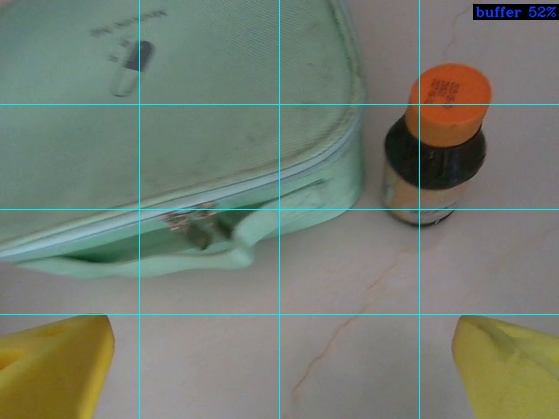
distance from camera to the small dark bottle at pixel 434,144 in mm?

From where the picture was taken, the small dark bottle at pixel 434,144 is about 141 millimetres away.

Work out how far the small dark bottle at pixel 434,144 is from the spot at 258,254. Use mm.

Going straight from the small dark bottle at pixel 434,144 to the spot at 258,254 covers 132 millimetres.

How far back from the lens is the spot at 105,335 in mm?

The distance from the camera to the spot at 105,335 is 93 millimetres.

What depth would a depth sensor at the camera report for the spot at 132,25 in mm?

The distance between the lens and the spot at 132,25 is 216 millimetres.

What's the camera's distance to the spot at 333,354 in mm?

Seen from the camera, the spot at 333,354 lies at a depth of 197 millimetres.

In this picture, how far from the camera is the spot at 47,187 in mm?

The distance from the camera to the spot at 47,187 is 184 millimetres.

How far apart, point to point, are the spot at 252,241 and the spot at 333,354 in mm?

Measured in 3D, the distance from the spot at 252,241 to the spot at 333,354 is 81 millimetres.

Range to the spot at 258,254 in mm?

From the viewpoint of this photo, the spot at 258,254 is 231 millimetres away.

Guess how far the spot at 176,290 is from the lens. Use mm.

The estimated depth of the spot at 176,290 from the camera is 237 millimetres.

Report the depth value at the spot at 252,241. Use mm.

The picture puts the spot at 252,241 at a depth of 189 millimetres.

